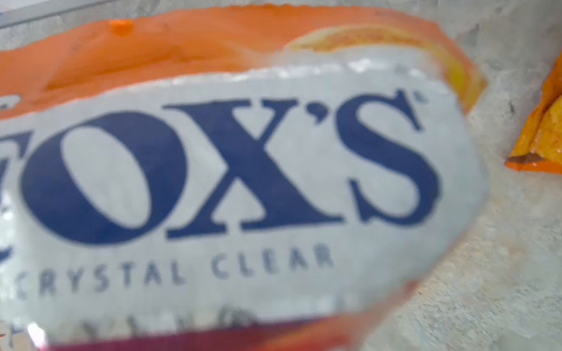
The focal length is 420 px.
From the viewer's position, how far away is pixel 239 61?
0.209 feet

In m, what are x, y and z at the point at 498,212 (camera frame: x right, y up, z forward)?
(0.141, -0.021, 0.333)

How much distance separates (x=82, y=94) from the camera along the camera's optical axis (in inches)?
2.26

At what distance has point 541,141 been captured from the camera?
316 mm

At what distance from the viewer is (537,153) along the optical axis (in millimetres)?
321

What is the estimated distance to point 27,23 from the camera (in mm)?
532

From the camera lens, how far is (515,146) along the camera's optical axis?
12.84 inches

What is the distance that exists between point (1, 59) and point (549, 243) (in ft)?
1.113

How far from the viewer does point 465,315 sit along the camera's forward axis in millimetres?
327

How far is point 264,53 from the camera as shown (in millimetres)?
66

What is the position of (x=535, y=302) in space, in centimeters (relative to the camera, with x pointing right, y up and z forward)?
(15.3, -7.2, 31.9)

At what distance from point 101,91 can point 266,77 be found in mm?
25

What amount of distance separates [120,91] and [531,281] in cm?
32.6

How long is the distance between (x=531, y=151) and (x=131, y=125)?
0.322 meters

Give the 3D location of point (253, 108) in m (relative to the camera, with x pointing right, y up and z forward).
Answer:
(-0.004, 0.009, 0.059)

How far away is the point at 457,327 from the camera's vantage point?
1.074ft
